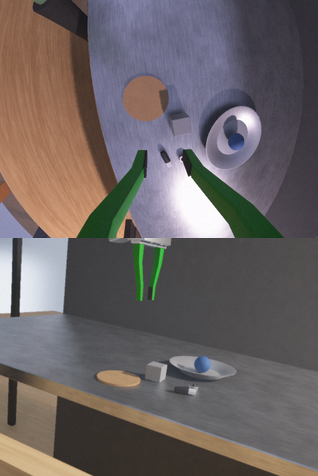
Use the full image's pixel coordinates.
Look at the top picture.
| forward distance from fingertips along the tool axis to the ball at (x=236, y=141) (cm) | 14.5 |
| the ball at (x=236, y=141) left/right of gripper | right |
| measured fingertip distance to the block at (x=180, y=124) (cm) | 15.0 |
